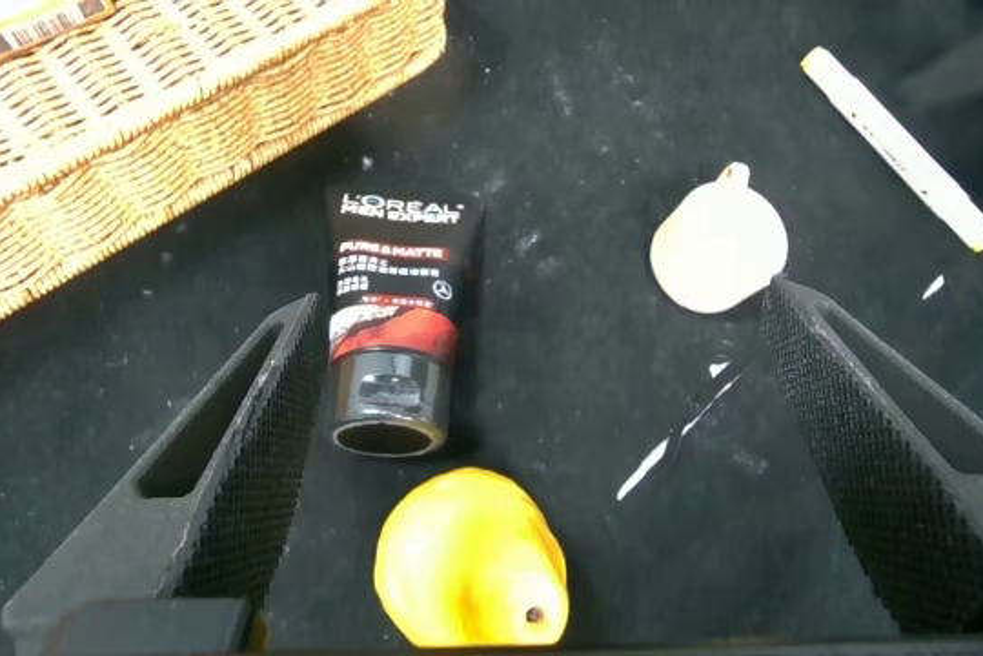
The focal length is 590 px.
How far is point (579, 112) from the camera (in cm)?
32.4
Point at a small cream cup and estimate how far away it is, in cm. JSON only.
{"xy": [716, 245], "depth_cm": 27.4}
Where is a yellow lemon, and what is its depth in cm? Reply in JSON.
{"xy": [468, 558], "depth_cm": 18.7}
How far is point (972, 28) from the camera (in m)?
0.398
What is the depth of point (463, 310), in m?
0.280
